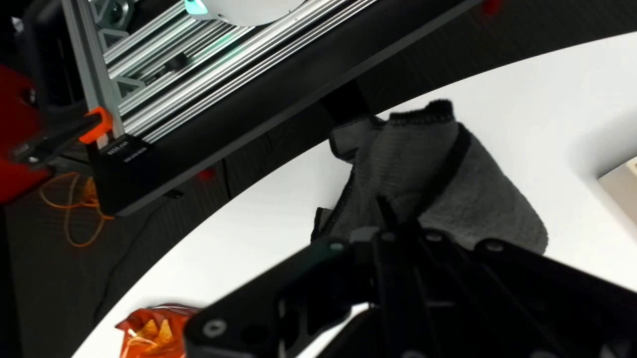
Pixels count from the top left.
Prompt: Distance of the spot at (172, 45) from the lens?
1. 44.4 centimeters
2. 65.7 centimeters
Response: 1. 44.4 centimeters

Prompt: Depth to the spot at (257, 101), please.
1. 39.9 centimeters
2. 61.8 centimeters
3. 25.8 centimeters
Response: 1. 39.9 centimeters

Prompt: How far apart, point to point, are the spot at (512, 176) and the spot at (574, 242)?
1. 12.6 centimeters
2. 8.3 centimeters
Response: 2. 8.3 centimeters

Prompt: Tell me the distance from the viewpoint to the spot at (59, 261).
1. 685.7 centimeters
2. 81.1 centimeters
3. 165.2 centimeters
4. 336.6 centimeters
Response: 3. 165.2 centimeters

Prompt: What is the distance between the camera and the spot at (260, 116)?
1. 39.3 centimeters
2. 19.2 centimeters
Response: 1. 39.3 centimeters

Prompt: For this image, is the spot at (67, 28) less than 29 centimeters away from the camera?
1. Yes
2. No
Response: 2. No

